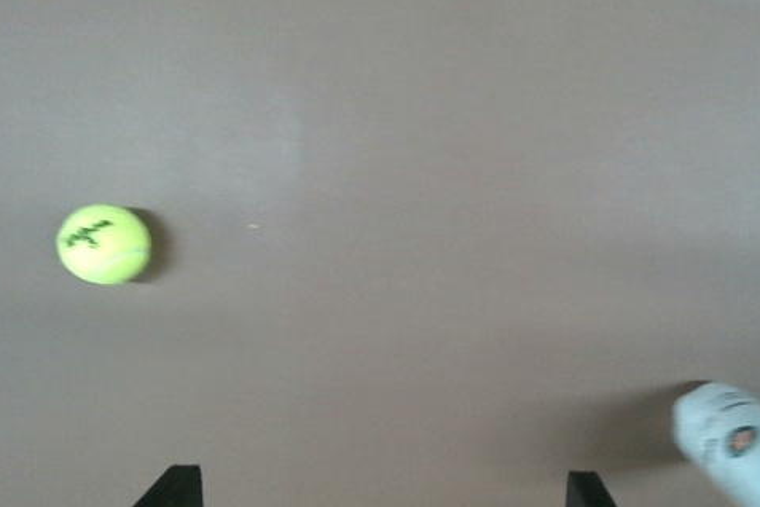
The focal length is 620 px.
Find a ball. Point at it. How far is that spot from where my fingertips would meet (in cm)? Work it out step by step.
Where the fingertips would meet: at (385, 505), depth ≈ 16.4 cm
Ball: at (102, 239), depth ≈ 50.3 cm
Forward = object depth − fingertip depth = 50.3 − 16.4 = 33.9 cm
Right of the fingertips ≈ -25.3 cm
Down from the fingertips ≈ -8.8 cm
Total distance = √(forward² + right² + down²) = √(33.9² + (-25.3)² + (-8.8)²) = 43.2 cm
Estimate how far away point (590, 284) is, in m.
0.552
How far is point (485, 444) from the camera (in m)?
0.572
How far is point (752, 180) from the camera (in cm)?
53.6
